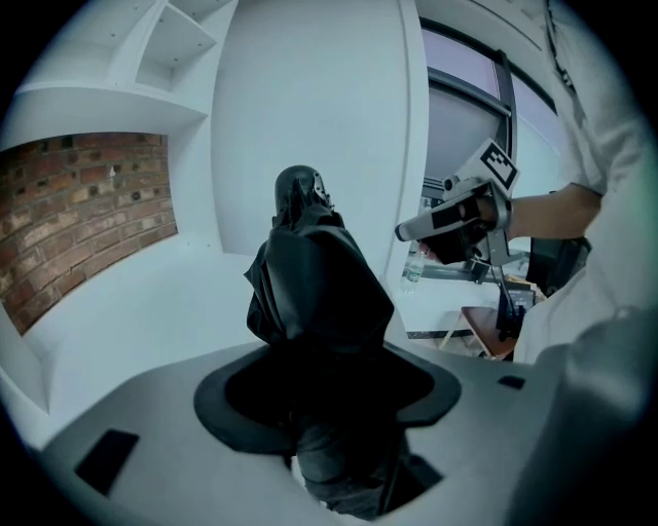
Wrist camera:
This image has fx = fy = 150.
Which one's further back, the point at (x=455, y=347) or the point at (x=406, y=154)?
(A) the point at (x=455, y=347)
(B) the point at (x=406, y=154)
A
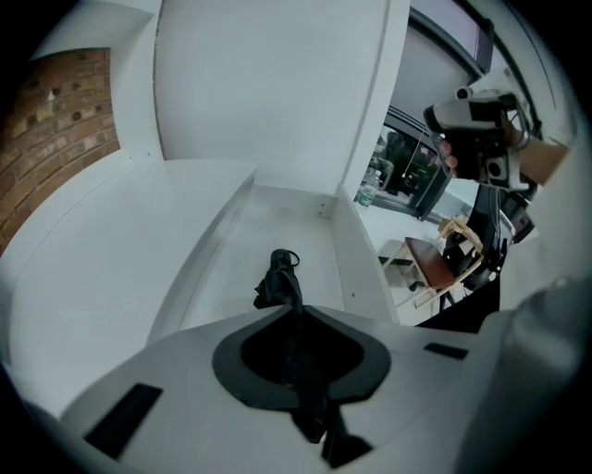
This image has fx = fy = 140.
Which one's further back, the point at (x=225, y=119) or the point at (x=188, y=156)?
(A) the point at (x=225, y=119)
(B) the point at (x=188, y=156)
B
